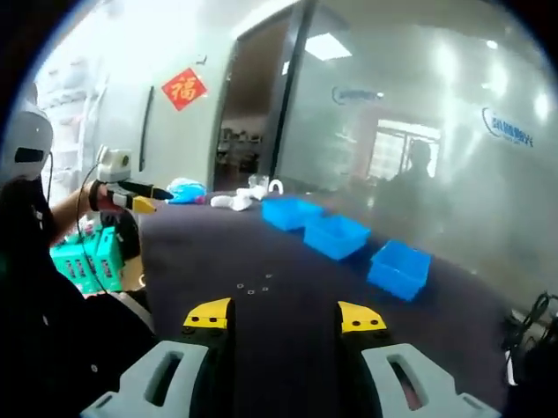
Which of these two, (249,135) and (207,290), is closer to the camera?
(207,290)

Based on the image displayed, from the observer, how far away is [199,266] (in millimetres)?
295

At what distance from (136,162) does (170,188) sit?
1230mm

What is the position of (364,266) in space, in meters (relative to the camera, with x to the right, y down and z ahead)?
(0.192, 0.129, 0.376)

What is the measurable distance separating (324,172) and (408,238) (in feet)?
1.469

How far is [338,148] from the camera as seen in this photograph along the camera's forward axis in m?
0.731

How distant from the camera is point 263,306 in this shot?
9.31 inches

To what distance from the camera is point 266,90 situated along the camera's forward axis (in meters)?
1.158

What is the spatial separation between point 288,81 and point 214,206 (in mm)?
786

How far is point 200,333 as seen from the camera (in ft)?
0.209

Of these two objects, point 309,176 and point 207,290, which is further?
point 309,176

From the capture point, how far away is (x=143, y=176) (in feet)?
4.502

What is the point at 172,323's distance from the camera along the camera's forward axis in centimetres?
17.1

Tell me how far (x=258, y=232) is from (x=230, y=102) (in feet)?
5.098

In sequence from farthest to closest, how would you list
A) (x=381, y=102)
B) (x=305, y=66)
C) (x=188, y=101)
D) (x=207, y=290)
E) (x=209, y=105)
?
(x=209, y=105) → (x=188, y=101) → (x=305, y=66) → (x=381, y=102) → (x=207, y=290)

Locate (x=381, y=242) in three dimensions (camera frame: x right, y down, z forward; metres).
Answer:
(0.324, 0.105, 0.525)

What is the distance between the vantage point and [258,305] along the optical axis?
0.237 m

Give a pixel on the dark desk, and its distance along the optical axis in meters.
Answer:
[288, 262], 0.357 meters
